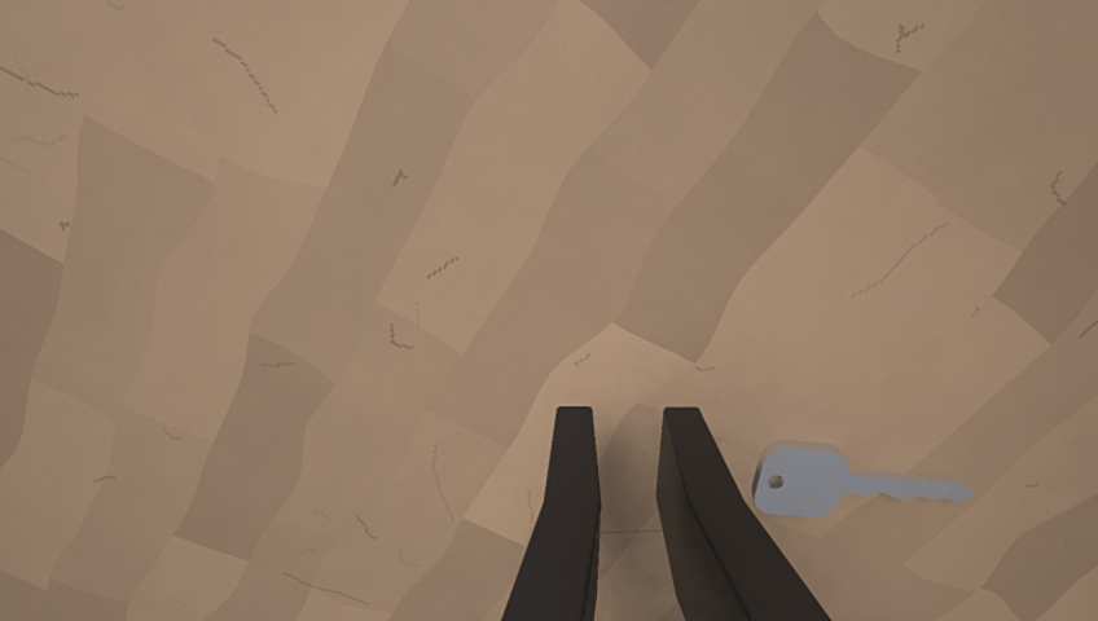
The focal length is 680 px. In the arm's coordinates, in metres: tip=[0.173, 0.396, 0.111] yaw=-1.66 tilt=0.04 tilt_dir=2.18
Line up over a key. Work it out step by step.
Key: at (830, 478)
Where the gripper would land: (615, 365)
Offset right in the image ≈ 0.051 m
Offset up in the image ≈ -0.027 m
Image right, in the arm's axes = (cos(yaw), sin(yaw)) = (cos(-1.66), sin(-1.66)) = (-0.089, -0.996)
Image up, in the arm's axes = (-sin(yaw), cos(yaw)) = (0.996, -0.089)
Move = offset right × image right + offset up × image up = 0.051 × (-0.089, -0.996) + (-0.027) × (0.996, -0.089) = (-0.031, -0.048) m
Target = tip + move = (0.173, 0.396) + (-0.031, -0.048) = (0.142, 0.348) m
Distance to move = √((-0.031)² + (-0.048)²) = 0.057 m
Already lined up (within 0.02 m)? 0.057 ≥ 0.02, so no
